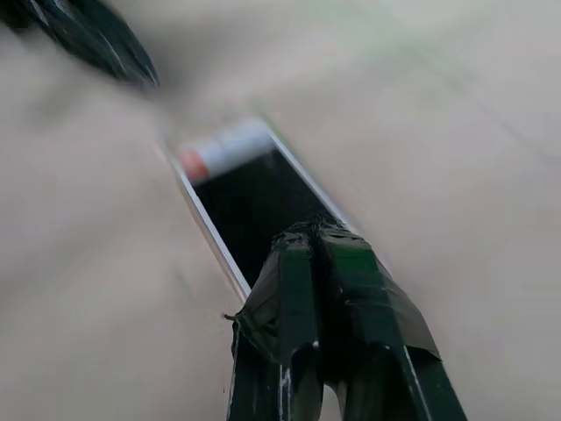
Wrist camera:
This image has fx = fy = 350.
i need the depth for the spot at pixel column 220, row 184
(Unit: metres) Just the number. 0.16
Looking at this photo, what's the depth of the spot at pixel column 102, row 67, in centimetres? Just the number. 18
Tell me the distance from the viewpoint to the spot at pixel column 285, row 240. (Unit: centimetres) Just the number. 8
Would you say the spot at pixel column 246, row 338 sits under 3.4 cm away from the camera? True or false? false
